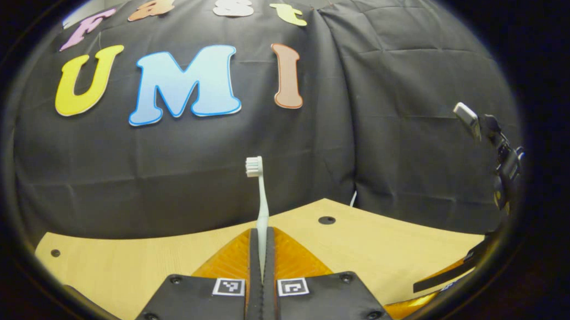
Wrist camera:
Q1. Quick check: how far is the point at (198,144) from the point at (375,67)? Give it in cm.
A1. 99.5 centimetres

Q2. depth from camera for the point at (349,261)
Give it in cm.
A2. 32.2 centimetres

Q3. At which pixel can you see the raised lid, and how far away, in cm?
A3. Not visible

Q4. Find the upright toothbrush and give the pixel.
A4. (263,212)

